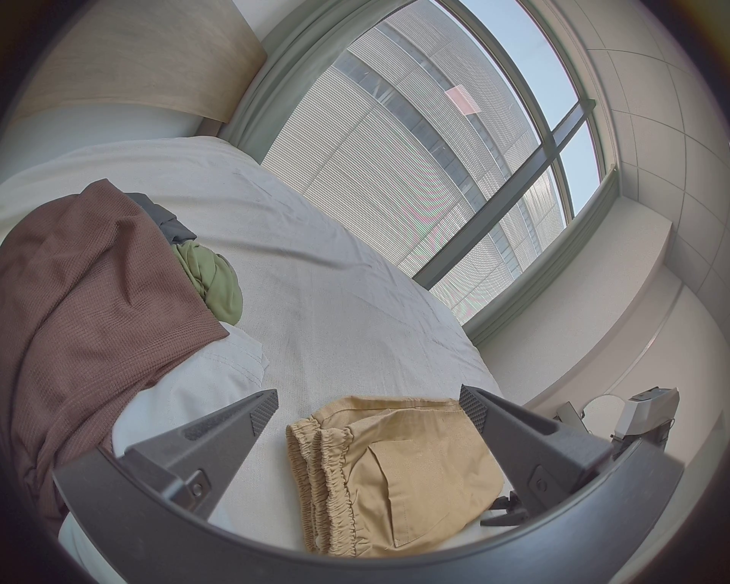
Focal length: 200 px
1. closer one? pixel (392,369) / pixel (489,324)
pixel (392,369)
2. closer one? pixel (195,349) / pixel (366,273)
pixel (195,349)
3. closer one? pixel (278,251) / pixel (461,312)
pixel (278,251)
4. In the actual world, pixel (366,273) is how far from pixel (208,372)?
0.61 metres
